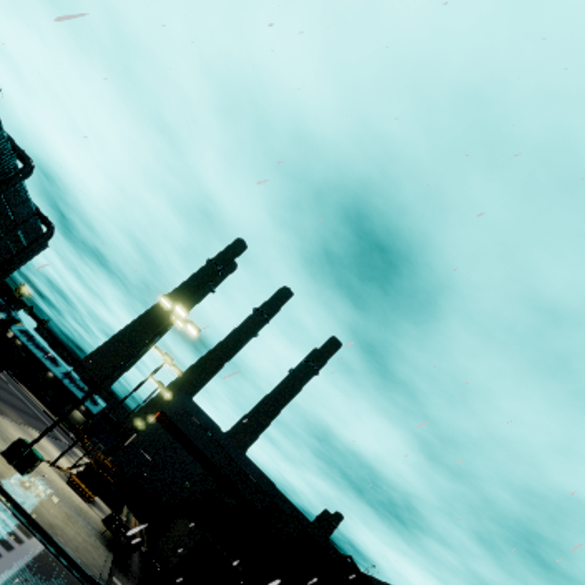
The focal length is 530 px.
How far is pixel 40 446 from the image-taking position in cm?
3638

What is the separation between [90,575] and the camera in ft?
54.8

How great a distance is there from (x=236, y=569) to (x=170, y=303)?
13.3 m

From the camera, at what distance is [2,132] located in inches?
1808

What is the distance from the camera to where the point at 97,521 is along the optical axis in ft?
95.3

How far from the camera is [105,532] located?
28.0 meters

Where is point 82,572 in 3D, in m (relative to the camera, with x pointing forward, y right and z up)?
(16.59, -7.10, -9.48)

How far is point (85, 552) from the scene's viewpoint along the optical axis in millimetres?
19187

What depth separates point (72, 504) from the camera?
26.5m

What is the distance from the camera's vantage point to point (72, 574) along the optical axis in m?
16.2

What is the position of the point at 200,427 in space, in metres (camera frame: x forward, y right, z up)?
(44.74, -8.06, -11.98)

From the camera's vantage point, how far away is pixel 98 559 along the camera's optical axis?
66.4 feet

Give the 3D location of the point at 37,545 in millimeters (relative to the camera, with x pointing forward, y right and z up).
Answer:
(15613, -8071, -8045)
